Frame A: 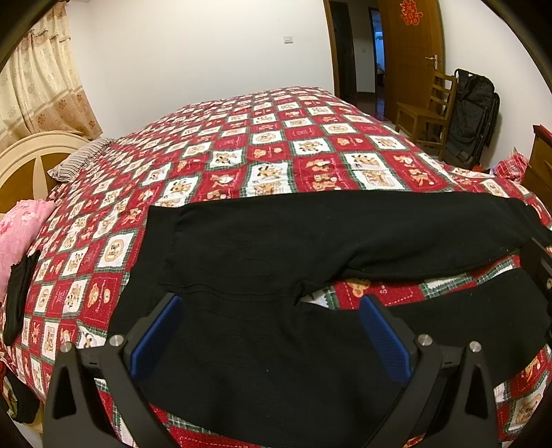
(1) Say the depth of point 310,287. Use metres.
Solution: Roughly 0.201 m.
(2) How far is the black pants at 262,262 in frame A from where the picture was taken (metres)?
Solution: Roughly 0.236 m.
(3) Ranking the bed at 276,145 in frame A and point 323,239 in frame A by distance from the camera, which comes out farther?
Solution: The bed at 276,145 in frame A.
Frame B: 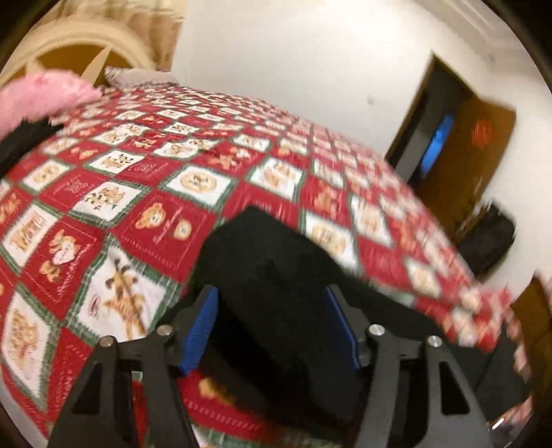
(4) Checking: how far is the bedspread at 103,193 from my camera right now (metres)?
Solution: Roughly 0.201 m.
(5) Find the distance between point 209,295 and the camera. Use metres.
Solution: Roughly 0.104 m.
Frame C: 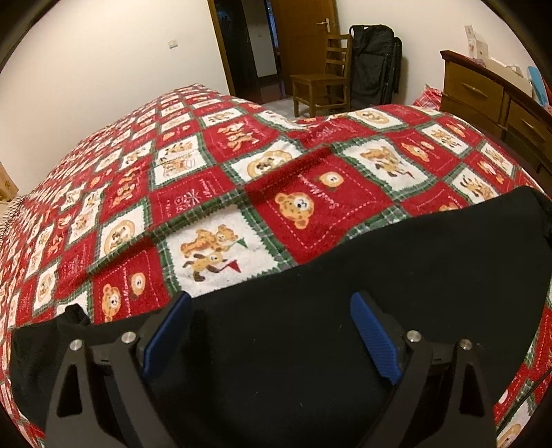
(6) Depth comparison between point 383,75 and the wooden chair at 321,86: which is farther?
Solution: The wooden chair at 321,86.
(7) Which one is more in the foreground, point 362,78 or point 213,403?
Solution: Point 213,403.
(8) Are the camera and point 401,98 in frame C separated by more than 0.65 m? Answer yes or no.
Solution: Yes.
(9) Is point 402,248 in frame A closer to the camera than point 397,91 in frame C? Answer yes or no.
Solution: Yes.
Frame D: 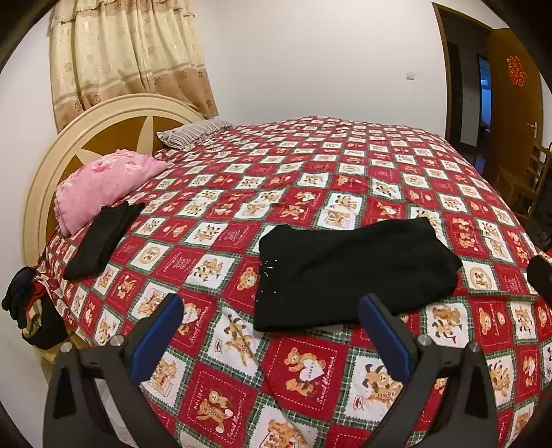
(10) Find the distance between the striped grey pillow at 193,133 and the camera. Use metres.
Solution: Roughly 1.343 m.
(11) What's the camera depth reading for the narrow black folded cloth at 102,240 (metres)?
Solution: Roughly 0.440 m.
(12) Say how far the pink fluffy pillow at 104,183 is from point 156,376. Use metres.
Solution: Roughly 0.839 m.
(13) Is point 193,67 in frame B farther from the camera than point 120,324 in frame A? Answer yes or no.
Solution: Yes.
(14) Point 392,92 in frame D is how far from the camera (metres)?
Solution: Roughly 1.479 m.
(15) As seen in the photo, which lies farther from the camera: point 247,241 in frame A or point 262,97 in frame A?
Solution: Point 262,97 in frame A.
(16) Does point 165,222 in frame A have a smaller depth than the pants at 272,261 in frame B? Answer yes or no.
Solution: No.
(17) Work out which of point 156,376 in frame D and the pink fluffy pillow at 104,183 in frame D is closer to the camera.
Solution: Point 156,376 in frame D.
